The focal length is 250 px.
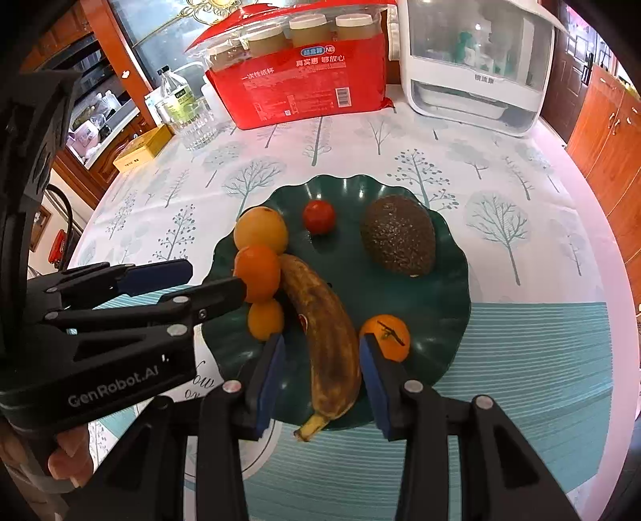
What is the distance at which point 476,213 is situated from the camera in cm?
23.3

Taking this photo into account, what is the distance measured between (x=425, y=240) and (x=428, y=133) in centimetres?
24.9

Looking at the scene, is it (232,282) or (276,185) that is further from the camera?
(276,185)

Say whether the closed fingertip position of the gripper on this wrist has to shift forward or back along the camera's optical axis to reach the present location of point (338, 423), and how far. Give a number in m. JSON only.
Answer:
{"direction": "forward", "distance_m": 0.021}

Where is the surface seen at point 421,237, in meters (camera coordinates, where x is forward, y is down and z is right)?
(0.175, -0.029, 0.076)

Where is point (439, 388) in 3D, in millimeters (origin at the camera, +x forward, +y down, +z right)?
(170, 93, 97)

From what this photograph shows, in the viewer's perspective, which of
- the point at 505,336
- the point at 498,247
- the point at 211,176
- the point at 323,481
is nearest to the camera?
the point at 323,481

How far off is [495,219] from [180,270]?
0.316 metres

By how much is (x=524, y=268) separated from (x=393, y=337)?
17.7 cm

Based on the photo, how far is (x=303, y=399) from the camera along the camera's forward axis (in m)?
0.169

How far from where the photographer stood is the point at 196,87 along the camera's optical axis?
0.409 metres

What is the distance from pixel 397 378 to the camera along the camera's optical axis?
83mm

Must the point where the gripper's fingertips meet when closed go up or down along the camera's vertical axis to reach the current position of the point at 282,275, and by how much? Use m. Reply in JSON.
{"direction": "up", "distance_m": 0.037}

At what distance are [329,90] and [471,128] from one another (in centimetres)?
24.9

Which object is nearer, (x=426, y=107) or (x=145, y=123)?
(x=426, y=107)

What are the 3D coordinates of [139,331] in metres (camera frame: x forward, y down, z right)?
(0.063, 0.019, -0.061)

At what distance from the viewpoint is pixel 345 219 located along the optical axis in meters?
0.245

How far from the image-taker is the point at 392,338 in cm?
16.1

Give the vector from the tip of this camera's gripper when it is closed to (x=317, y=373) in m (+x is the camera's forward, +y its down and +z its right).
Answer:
(0.024, 0.028, -0.004)

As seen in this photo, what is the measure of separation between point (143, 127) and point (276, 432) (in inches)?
75.02

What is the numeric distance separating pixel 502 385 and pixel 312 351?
0.564 ft

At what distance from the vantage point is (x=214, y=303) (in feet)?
0.370

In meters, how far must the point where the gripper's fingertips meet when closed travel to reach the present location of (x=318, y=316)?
0.041

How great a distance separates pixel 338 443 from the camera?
0.165 metres

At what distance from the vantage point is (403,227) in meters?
0.177

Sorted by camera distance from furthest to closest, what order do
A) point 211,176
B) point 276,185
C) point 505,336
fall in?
point 211,176
point 276,185
point 505,336

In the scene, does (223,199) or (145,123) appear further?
(145,123)
